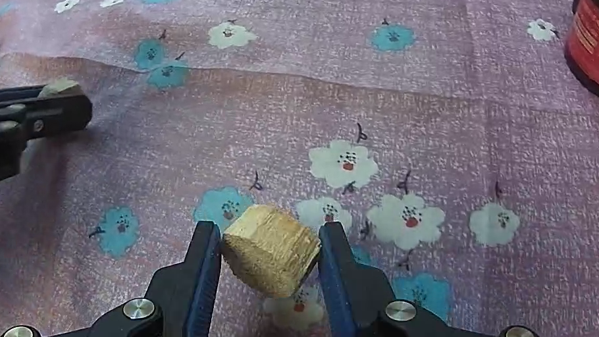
<question>Check whether the width of the tan cut chunk located at <268, 249> is under 1 cm. (Y/N)</question>
<answer>N</answer>
<question>What's the camera depth reading for the purple floral cloth? Roughly is fine.</question>
<answer>about 19 cm</answer>
